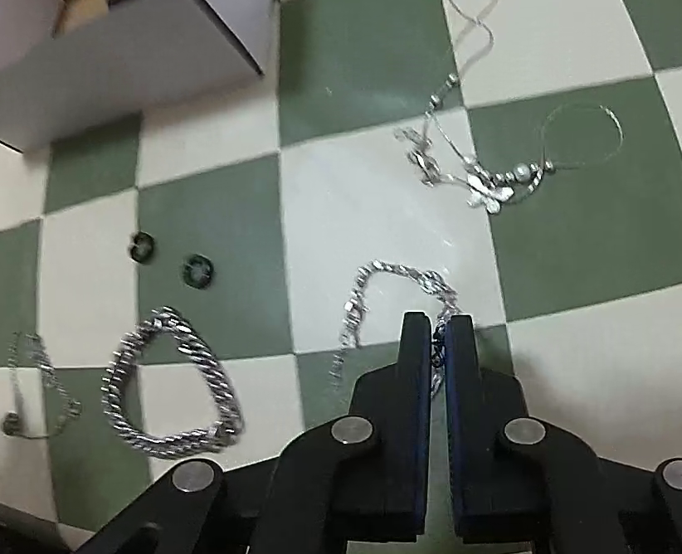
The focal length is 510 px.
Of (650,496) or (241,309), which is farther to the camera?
(241,309)

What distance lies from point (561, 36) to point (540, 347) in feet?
0.40

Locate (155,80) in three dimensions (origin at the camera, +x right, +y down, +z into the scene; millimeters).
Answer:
(-86, -84, 208)

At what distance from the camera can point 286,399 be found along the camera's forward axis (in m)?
0.19

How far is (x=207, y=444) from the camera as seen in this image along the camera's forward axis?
194 millimetres

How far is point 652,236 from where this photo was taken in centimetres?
15.1

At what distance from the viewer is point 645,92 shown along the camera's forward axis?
15.7 centimetres

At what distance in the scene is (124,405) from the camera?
0.695 feet

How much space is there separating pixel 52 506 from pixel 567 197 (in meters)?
0.28

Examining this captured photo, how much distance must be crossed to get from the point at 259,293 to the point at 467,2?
0.481ft

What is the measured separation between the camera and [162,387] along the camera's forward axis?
0.676ft

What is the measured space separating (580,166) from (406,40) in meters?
0.09

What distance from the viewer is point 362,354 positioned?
179 mm

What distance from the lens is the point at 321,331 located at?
0.19 metres

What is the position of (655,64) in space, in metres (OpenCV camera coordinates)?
(0.119, -0.080, 0.157)

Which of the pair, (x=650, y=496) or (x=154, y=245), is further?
(x=154, y=245)

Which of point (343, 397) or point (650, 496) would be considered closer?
point (650, 496)

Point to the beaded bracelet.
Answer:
(357, 304)
